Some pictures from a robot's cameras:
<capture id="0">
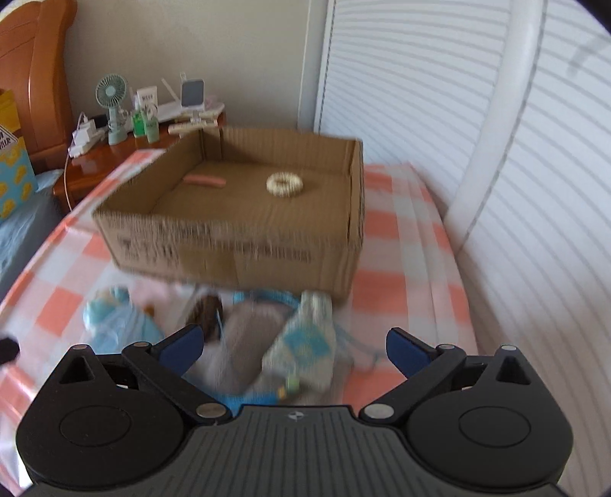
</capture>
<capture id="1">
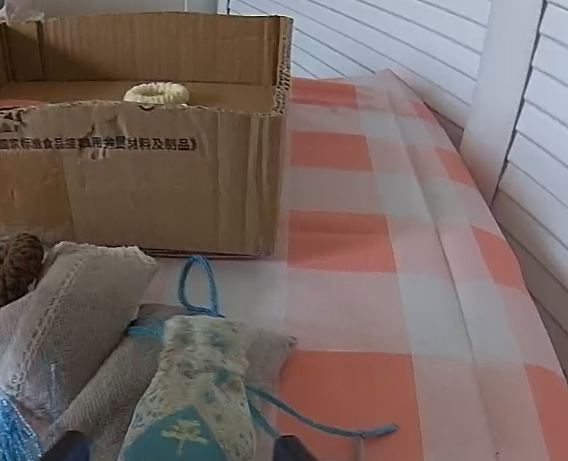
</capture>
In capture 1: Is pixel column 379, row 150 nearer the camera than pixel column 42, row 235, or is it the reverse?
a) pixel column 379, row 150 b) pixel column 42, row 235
b) pixel column 42, row 235
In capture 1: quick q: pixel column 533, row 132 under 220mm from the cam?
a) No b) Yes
a) No
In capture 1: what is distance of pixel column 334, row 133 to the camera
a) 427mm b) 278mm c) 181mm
a) 427mm
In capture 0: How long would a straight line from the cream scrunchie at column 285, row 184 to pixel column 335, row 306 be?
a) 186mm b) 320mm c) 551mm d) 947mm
a) 186mm
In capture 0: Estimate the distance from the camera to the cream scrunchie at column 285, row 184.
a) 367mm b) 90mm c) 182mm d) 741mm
a) 367mm
